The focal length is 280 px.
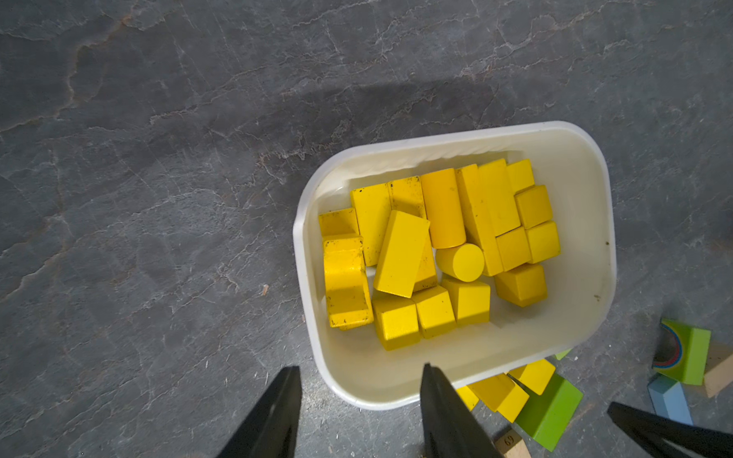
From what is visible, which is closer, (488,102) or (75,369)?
(75,369)

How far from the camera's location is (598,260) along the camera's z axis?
235 mm

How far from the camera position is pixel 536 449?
0.30 metres

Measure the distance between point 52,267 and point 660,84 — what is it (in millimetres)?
596

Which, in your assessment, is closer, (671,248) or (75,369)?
(75,369)

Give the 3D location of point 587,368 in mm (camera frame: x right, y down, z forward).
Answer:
(242, 143, 312)

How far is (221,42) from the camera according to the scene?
0.687 ft

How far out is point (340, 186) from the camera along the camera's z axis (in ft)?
0.77

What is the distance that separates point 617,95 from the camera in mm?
307

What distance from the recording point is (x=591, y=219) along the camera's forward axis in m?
0.23

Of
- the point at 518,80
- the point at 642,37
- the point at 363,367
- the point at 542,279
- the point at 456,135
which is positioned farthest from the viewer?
the point at 642,37

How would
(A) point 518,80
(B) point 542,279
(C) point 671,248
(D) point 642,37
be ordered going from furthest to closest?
(C) point 671,248 > (D) point 642,37 > (A) point 518,80 > (B) point 542,279

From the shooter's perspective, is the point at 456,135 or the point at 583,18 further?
the point at 583,18

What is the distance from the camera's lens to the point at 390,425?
257 millimetres

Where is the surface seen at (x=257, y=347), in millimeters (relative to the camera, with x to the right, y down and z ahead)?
(-89, 91, 226)

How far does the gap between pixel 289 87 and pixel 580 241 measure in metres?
0.27

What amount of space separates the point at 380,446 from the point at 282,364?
0.12m

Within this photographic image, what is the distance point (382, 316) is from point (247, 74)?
20.7 cm

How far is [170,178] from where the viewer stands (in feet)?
0.67

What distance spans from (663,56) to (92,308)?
0.60 metres

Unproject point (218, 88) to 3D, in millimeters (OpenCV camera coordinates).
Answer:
(-114, -102, 210)

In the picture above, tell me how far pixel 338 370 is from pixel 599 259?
0.23 meters

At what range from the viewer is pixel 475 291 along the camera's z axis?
0.774 ft
